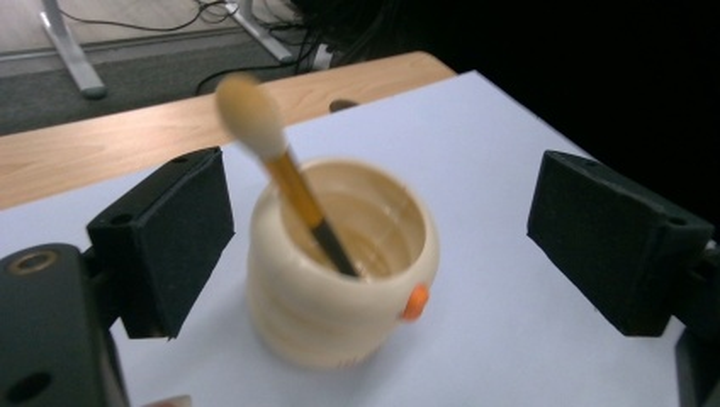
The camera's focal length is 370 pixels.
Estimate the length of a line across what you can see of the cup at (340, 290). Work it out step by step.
Real span ≈ 11.9 cm
Opposite edges: (336, 367), (349, 160)
Apparent span = √((349 − 336)² + (367 − 160)²) = 207 px
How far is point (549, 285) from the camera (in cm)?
32.9
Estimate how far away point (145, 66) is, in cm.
136.1
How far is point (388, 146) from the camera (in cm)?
39.7
